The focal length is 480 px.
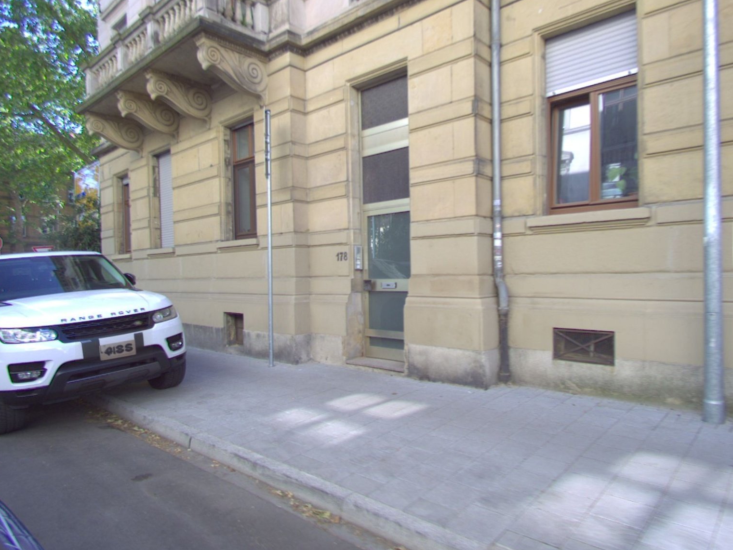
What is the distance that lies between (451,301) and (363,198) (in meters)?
2.21

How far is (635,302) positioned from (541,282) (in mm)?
1002

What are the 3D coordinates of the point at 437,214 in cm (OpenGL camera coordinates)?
(87, 71, -582)

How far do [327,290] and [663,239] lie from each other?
4370mm

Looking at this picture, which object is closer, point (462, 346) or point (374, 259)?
point (462, 346)

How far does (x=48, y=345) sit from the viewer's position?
463 cm

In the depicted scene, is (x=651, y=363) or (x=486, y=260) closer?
(x=651, y=363)

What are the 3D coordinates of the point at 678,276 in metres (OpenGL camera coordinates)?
(2.99, -0.02, -4.53)

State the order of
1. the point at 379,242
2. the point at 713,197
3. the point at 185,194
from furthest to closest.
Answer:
the point at 185,194 → the point at 379,242 → the point at 713,197

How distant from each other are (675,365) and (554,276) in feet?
4.78

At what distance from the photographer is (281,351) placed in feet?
23.7

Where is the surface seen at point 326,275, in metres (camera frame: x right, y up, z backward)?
(-0.59, 0.00, -7.23)

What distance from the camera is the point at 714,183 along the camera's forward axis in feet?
14.0

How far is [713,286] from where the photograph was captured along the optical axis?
4.31 meters

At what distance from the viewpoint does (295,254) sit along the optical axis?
7.32 meters

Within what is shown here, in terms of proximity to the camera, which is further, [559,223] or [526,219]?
[526,219]

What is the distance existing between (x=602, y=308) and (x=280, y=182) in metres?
4.90

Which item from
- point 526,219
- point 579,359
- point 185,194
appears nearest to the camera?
point 579,359

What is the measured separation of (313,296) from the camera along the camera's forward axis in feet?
24.3

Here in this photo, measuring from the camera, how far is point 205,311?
8.81 meters

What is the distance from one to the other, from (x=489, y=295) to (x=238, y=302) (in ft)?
14.6

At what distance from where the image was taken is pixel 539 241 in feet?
17.9

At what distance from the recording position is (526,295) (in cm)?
551
